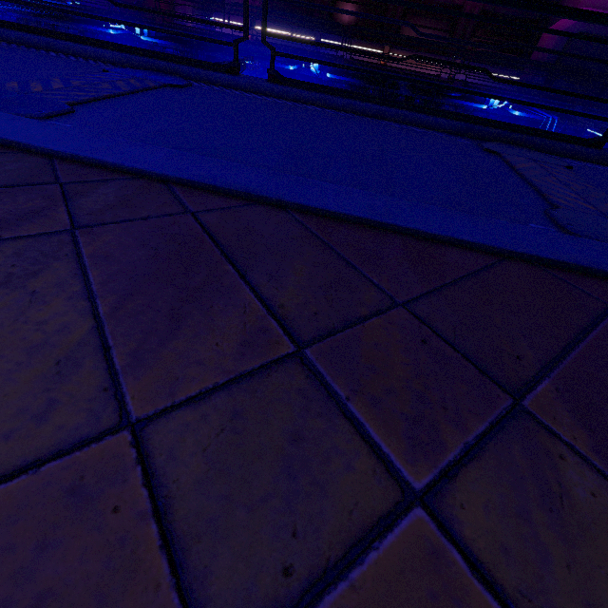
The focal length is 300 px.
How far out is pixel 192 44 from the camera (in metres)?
12.2

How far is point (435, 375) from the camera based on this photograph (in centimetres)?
88

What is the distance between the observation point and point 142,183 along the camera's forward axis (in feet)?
4.94

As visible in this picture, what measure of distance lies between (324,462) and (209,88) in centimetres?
501

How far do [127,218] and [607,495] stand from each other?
1712 millimetres

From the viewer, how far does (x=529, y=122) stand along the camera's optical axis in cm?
1443

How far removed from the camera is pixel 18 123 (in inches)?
69.2

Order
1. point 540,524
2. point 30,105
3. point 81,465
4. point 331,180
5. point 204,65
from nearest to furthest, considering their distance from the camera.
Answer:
point 81,465 < point 540,524 < point 331,180 < point 30,105 < point 204,65

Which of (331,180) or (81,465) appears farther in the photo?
(331,180)

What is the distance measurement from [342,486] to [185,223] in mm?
1137

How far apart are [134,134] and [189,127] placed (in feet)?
1.69

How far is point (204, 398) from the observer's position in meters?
0.72

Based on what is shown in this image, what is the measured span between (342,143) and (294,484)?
3.15m

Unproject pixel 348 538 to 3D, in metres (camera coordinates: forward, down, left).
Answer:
(0.56, 0.43, -0.08)

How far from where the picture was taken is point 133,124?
99.3 inches

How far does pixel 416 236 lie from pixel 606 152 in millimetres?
4798

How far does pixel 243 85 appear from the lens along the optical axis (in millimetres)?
4406

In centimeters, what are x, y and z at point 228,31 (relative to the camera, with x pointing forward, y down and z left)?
(2317, -2075, 576)

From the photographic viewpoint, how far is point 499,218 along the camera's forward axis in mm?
2164

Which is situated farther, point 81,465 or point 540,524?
point 540,524

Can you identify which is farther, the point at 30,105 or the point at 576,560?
the point at 30,105

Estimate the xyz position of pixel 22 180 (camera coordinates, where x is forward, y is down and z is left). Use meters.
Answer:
(1.36, -0.56, 1.26)

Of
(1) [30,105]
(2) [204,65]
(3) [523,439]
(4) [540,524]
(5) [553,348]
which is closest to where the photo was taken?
(4) [540,524]
